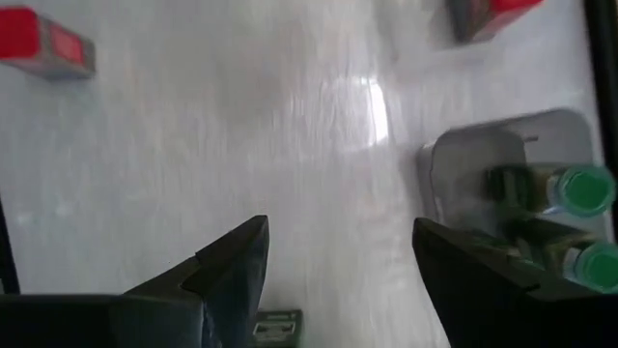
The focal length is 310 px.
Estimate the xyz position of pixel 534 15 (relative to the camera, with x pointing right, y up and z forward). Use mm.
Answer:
(256, 184, 355)

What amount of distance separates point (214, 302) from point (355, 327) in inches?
13.71

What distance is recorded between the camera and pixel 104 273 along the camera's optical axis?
38.5cm

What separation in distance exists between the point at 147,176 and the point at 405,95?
326 mm

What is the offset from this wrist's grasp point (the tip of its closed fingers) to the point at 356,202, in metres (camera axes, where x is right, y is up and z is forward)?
(0.042, -0.013, 0.259)

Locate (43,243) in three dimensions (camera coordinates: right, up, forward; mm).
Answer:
(-339, -85, 389)

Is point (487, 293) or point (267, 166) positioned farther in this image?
point (267, 166)

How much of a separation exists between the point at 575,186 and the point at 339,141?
222 millimetres

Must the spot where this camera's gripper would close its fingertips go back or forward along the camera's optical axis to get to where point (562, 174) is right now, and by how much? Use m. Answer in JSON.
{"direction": "forward", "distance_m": 0.144}

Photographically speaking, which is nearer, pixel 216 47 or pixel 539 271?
pixel 539 271

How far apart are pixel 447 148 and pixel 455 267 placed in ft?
1.00

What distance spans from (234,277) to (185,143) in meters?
0.34

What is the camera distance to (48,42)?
1.020 feet

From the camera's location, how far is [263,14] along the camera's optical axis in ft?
1.22

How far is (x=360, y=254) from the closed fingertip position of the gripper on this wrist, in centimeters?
27.3

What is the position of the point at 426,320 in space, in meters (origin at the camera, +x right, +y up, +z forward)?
(0.134, -0.170, 0.364)

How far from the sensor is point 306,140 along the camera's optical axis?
0.37 meters

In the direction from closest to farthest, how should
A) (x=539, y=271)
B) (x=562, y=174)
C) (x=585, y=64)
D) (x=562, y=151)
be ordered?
(x=539, y=271), (x=562, y=174), (x=562, y=151), (x=585, y=64)

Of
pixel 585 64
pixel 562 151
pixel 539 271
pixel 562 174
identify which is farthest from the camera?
pixel 585 64

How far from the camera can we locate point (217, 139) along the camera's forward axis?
14.80 inches

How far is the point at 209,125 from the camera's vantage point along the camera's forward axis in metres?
0.38

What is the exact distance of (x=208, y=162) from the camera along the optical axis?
0.38 m

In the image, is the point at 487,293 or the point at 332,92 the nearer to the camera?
the point at 487,293

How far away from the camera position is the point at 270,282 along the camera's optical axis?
37.4cm

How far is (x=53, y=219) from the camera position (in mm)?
388

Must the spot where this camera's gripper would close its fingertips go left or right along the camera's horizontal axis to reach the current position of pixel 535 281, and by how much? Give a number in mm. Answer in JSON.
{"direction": "right", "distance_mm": 34}

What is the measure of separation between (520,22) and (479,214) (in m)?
0.23
